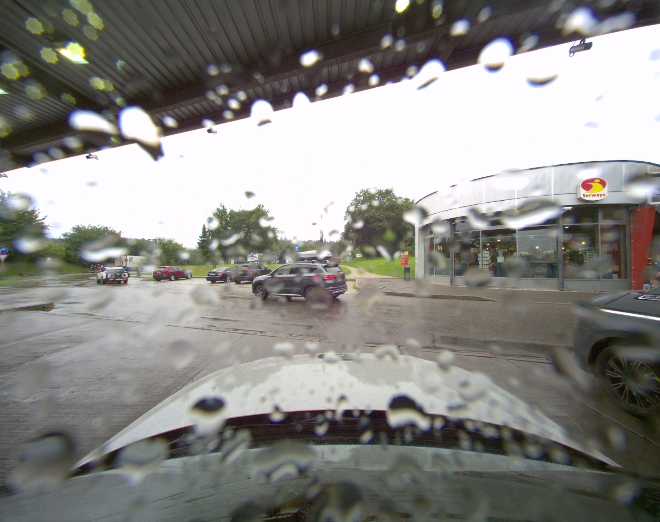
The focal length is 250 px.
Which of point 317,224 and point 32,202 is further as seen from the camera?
point 32,202

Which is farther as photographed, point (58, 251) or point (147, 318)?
point (58, 251)

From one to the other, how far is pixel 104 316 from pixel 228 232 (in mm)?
48412

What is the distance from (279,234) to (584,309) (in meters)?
55.3

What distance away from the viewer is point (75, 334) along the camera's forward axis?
5415 millimetres

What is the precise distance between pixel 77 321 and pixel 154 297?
5.25 m

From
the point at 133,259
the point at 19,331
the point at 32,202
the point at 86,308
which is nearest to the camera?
the point at 19,331

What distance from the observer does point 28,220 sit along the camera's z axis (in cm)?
3957

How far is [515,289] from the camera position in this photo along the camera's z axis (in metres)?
11.4

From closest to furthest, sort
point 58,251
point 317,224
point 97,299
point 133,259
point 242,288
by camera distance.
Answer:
1. point 97,299
2. point 242,288
3. point 317,224
4. point 58,251
5. point 133,259

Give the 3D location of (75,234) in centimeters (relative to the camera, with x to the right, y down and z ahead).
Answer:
(-5641, -540, 5374)

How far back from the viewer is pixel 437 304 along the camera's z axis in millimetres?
8490

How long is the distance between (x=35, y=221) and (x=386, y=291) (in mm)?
60192

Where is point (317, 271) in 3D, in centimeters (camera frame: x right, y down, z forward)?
(-66, 44, 938)

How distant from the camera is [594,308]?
2764 mm

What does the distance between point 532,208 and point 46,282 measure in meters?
65.3

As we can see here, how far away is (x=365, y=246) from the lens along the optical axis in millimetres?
49027

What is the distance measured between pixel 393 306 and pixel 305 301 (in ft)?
11.5

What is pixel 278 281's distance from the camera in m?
10.1

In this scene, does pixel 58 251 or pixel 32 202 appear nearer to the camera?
pixel 32 202

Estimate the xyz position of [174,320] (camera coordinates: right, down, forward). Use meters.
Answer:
(-4.45, 1.66, 6.85)

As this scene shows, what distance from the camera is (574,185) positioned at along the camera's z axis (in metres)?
10.5

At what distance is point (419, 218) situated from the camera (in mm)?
16605
